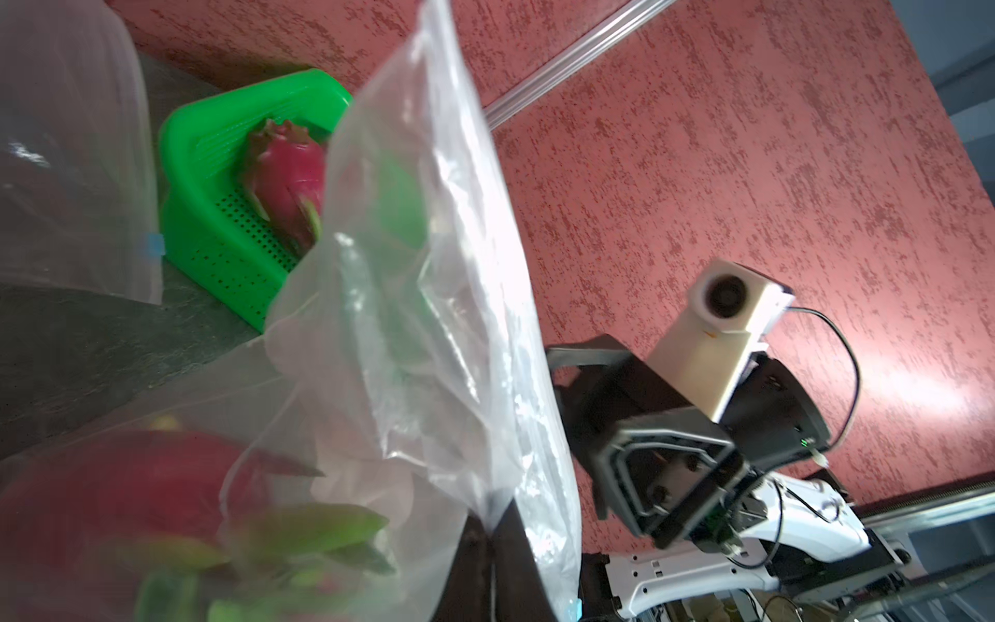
The pink dragon fruit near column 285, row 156: how do the jaws need to move on all three axes to get there, in cm? Answer in a sentence.
Answer: Measured from the fingertips in the gripper frame, the pink dragon fruit lies 20.7 cm left, 5.8 cm up and 31.1 cm forward.
vertical offset, wrist-cam image, gripper line to the green basket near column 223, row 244
(Unit: cm) Answer in a sentence.
Answer: On the wrist cam picture, the green basket is away from where the fingers aim, vertically, by 1.2 cm up.
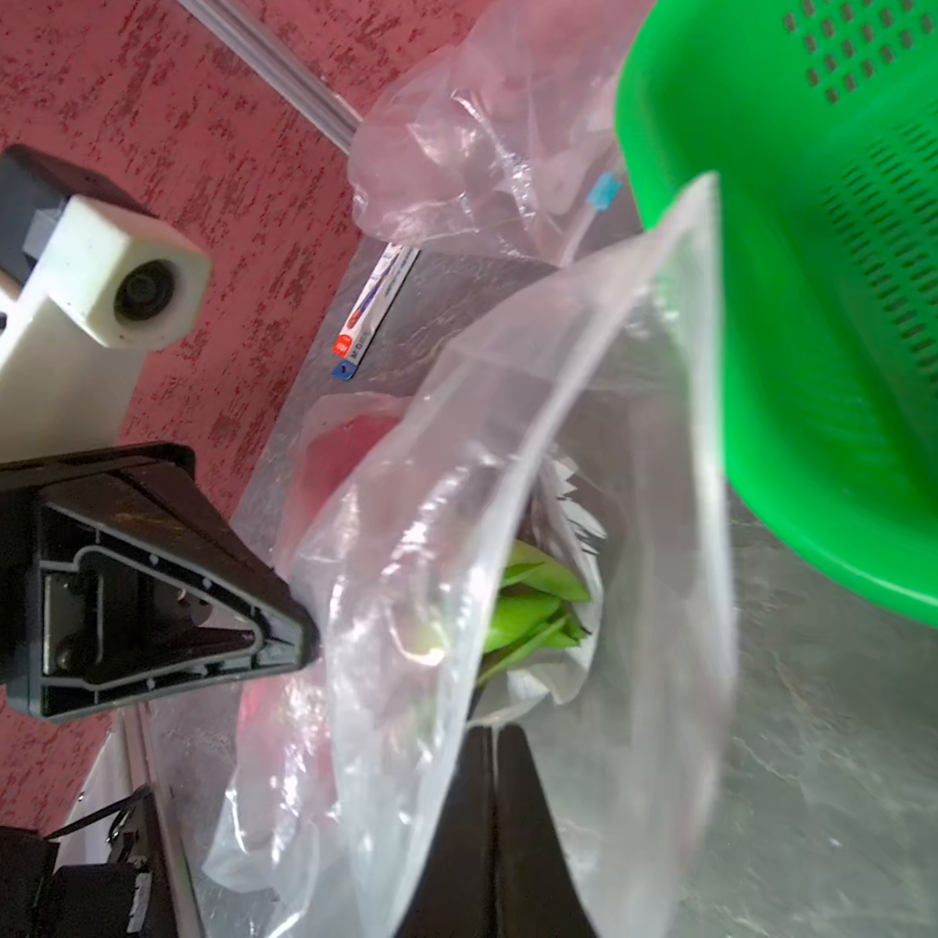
The bag near column 481, row 158: how do the jaws need to move on all three axes to get there, in cm? Answer in a sentence.
Answer: Measured from the fingertips in the gripper frame, the bag near column 481, row 158 lies 1.2 cm left, 9.8 cm up and 31.4 cm forward.
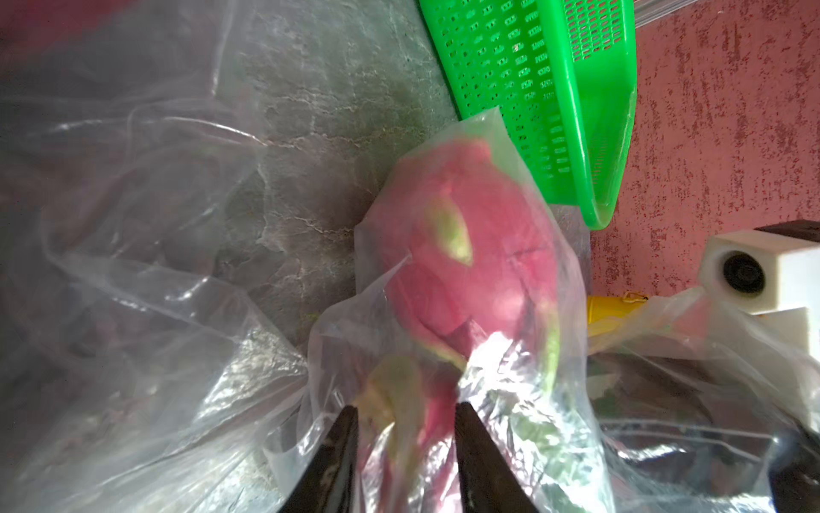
The green basket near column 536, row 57: how do the jaws need to move on all three axes to get there, in cm? Answer in a sentence.
Answer: Measured from the fingertips in the gripper frame, the green basket lies 8.0 cm right, 10.9 cm up and 14.7 cm forward.
